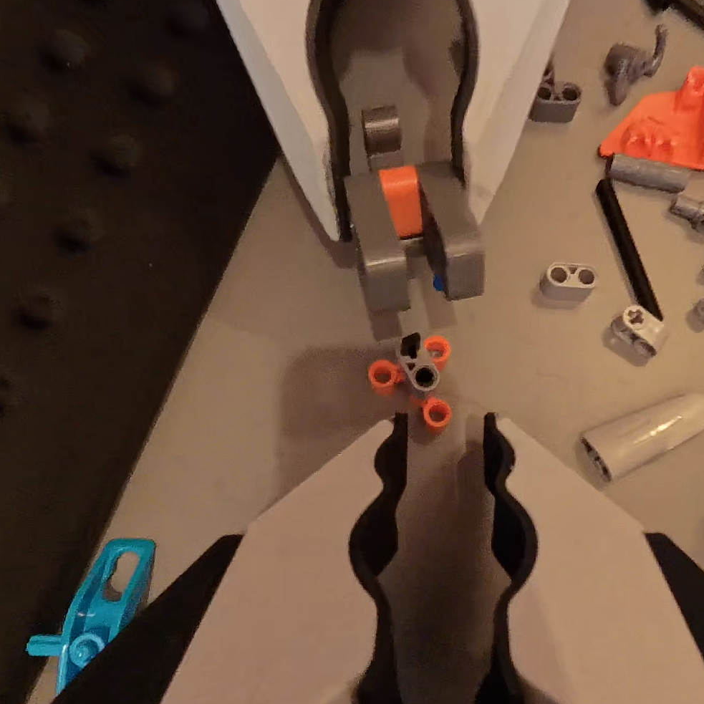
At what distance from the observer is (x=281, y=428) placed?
0.529ft

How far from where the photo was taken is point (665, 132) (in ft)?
0.590

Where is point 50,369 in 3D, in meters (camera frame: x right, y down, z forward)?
(-0.068, 0.007, 0.149)

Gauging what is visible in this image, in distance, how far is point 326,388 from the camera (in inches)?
6.48

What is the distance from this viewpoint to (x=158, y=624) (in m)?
0.076

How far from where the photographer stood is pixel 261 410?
16.3 centimetres

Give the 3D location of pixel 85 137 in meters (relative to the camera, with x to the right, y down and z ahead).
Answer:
(-0.063, -0.048, 0.171)

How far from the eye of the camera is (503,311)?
170mm

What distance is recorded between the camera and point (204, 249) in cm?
17.0

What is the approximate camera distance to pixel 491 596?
0.140 metres

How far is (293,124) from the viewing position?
0.442 ft

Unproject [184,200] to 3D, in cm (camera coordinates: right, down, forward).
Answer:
(-4.0, -3.4, 16.8)
